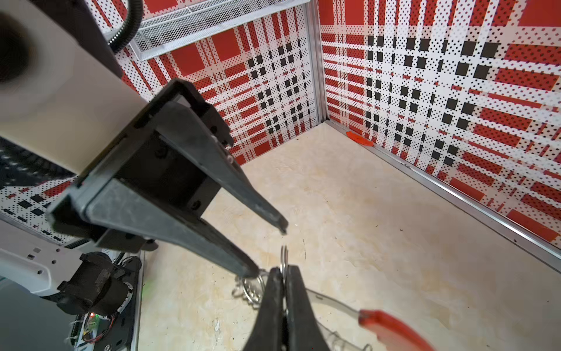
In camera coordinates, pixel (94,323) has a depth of 17 in.
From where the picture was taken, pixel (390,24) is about 18 in away.
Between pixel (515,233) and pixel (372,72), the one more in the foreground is pixel (515,233).
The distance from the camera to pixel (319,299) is 15 in.
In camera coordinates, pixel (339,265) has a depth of 16 in.
